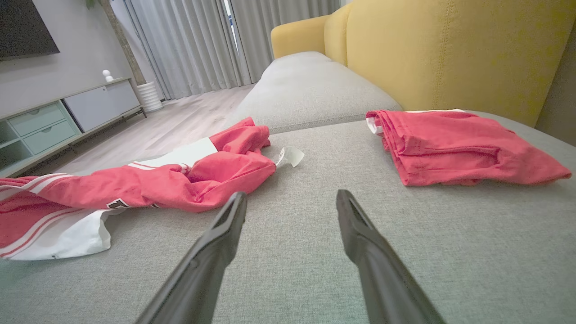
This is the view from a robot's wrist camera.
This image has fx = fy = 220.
Between the seat at pixel column 312, row 216 and the garment at pixel column 149, row 189, the distance is nineteen centimetres.
Between pixel column 173, row 23 and pixel column 388, row 25, the distance is three hundred fifty-four centimetres.
Between pixel column 341, row 36 and pixel column 218, row 45, the distance is two hundred forty-six centimetres.
Between pixel column 164, row 132 and pixel column 346, row 303, the distance is two hundred twenty-four centimetres.
